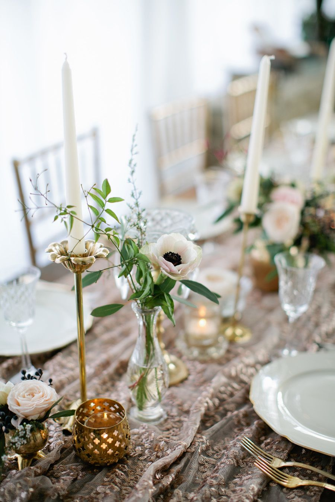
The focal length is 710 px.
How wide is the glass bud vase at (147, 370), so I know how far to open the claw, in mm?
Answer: 52
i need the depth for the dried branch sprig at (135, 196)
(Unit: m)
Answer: 0.878
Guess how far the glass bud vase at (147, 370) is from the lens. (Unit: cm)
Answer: 91.2
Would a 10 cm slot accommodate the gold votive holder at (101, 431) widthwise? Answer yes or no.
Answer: Yes.
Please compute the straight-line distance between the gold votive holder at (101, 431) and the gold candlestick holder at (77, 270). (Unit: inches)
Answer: 7.5
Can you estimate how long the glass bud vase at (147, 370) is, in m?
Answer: 0.145
